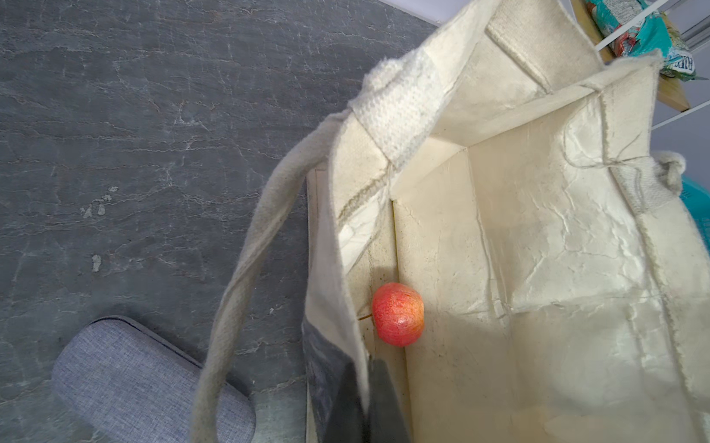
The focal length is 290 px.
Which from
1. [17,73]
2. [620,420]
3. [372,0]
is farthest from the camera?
[372,0]

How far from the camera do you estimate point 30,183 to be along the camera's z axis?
0.266 metres

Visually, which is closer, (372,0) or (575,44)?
(575,44)

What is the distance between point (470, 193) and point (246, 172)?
10.01 inches

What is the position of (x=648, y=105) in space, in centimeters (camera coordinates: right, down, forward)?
(18.9, -7.0, 18.2)

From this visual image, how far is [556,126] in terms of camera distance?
0.220 m

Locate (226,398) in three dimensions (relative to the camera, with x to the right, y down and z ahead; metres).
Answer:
(-0.109, 0.139, 0.250)

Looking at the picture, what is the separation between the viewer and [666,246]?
0.643 feet

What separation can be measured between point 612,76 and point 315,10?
1.398 feet

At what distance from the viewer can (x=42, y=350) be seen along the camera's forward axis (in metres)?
0.240

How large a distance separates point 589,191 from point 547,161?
0.037 metres

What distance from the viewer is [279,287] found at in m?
0.319

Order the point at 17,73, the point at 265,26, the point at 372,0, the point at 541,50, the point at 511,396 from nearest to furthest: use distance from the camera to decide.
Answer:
the point at 541,50 → the point at 511,396 → the point at 17,73 → the point at 265,26 → the point at 372,0

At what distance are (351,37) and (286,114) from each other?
193 mm

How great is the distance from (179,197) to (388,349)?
274 millimetres

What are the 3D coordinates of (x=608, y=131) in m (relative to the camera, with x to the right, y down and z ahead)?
(0.176, -0.059, 0.198)

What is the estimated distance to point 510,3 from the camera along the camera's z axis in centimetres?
13.1

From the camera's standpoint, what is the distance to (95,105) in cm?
30.3

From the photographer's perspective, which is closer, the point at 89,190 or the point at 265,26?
the point at 89,190

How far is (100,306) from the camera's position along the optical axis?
0.260 m

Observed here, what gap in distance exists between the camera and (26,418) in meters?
0.226

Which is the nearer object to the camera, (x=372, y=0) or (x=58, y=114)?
(x=58, y=114)

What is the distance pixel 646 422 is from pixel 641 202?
0.449 feet
